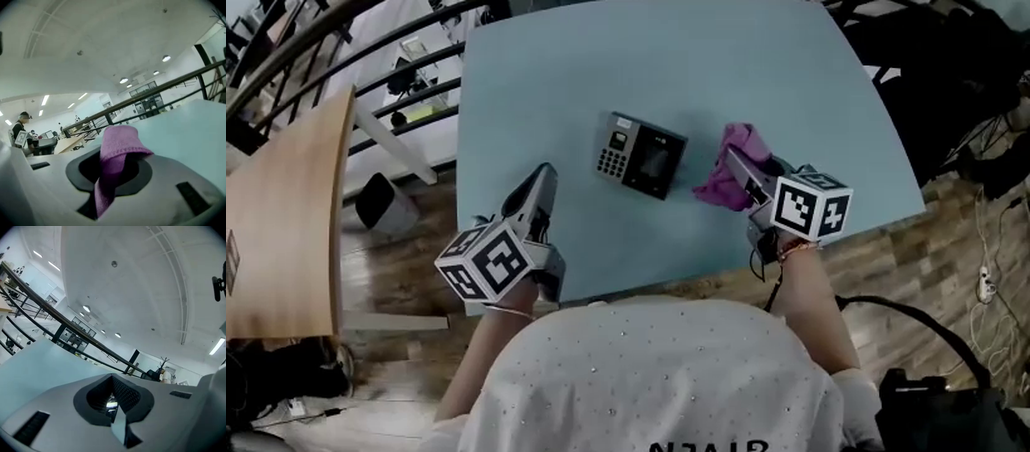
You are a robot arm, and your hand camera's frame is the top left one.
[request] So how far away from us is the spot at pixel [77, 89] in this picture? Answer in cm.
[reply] 230.7
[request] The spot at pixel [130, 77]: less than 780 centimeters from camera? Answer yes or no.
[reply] yes
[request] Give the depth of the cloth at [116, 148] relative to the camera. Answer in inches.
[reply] 2.8
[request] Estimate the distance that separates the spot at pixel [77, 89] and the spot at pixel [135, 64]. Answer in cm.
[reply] 381.0
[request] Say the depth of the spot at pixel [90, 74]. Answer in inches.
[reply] 115.2
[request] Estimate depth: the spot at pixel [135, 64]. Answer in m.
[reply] 3.592
